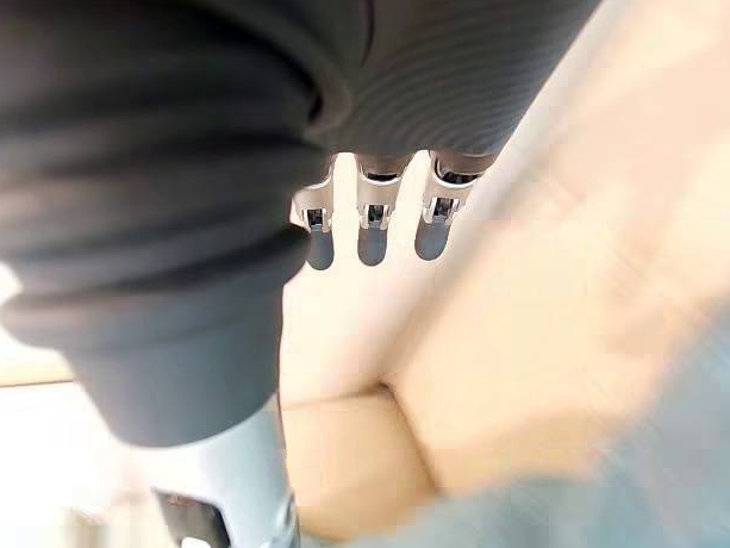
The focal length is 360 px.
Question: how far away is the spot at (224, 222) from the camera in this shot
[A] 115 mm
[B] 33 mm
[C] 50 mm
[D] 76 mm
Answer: C

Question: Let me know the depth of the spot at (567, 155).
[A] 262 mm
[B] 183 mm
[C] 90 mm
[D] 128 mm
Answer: B

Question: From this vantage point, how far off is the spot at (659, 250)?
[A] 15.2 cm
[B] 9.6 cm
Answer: A

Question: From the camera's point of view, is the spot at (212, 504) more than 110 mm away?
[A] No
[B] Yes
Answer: A

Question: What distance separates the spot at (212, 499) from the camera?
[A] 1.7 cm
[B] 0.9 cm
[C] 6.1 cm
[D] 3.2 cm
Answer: C

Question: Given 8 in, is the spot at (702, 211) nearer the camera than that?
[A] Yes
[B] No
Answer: A

